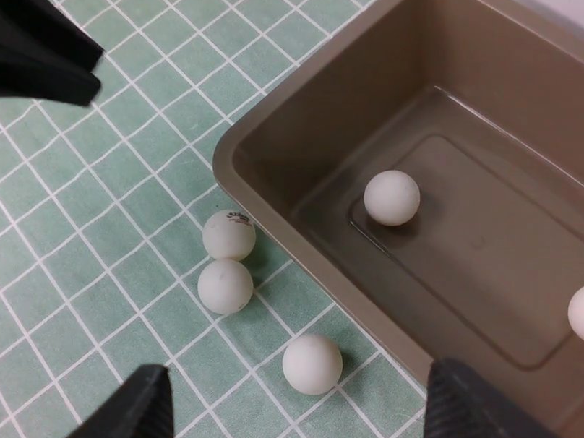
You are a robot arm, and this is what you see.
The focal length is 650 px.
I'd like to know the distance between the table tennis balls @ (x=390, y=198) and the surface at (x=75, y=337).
I'd say 10.3 inches.

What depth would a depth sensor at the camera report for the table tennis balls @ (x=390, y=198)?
Roughly 18.6 inches.

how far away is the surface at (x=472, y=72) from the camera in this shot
Around 20.1 inches.

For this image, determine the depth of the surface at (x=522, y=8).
Approximately 17.9 inches.

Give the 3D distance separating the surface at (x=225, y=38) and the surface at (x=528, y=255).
13.4 inches or so.

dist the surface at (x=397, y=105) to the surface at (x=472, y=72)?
Roughly 2.4 inches in a straight line.

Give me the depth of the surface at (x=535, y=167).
Looks like 19.7 inches.

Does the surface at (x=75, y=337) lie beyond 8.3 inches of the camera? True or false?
True.

